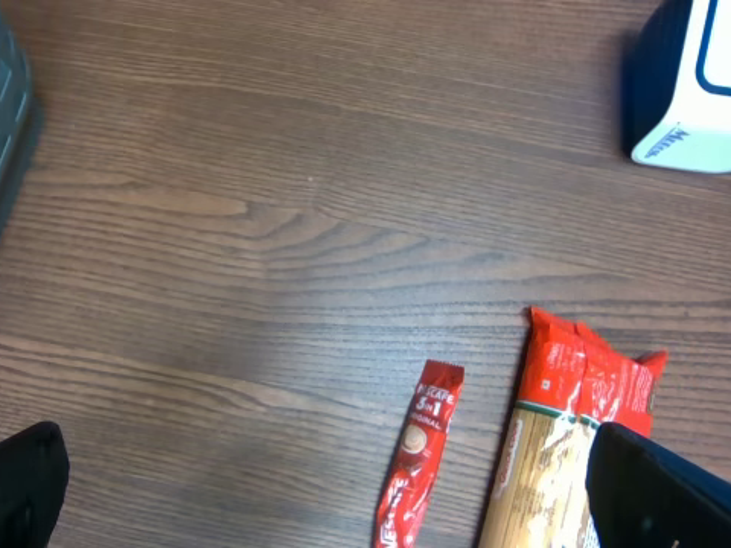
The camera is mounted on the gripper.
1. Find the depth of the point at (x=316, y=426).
32.2 centimeters or so.
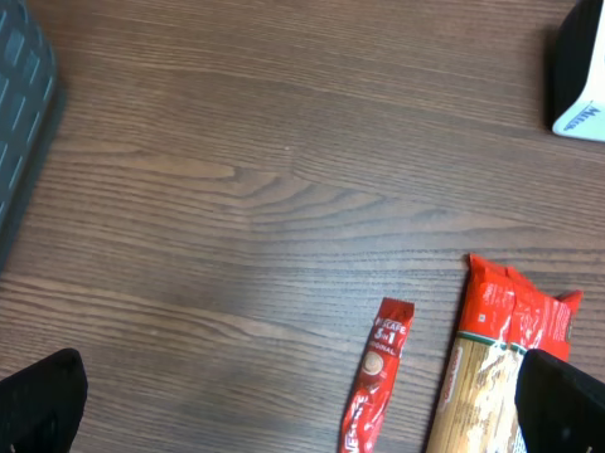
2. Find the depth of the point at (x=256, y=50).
38.0 centimeters or so.
